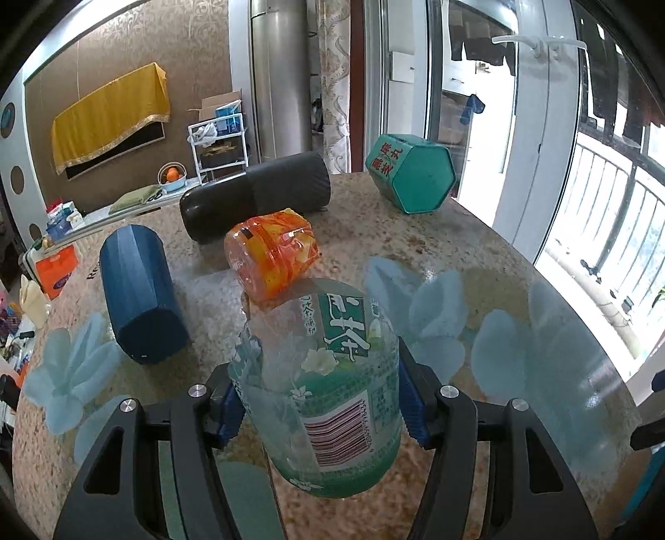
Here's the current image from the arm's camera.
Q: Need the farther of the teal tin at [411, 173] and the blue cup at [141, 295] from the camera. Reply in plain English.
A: The teal tin lies farther out.
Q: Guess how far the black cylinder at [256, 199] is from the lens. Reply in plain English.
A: Depth: 26.9 cm.
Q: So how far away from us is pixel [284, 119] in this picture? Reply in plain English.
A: Maybe 127.6 cm.
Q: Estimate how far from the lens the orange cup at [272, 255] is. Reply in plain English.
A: Close to 17.8 cm.
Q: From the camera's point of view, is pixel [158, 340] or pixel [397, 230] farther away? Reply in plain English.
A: pixel [397, 230]
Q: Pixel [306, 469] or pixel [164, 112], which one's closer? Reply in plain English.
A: I'd say pixel [306, 469].
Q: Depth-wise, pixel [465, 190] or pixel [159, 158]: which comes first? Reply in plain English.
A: Pixel [159, 158], it seems.
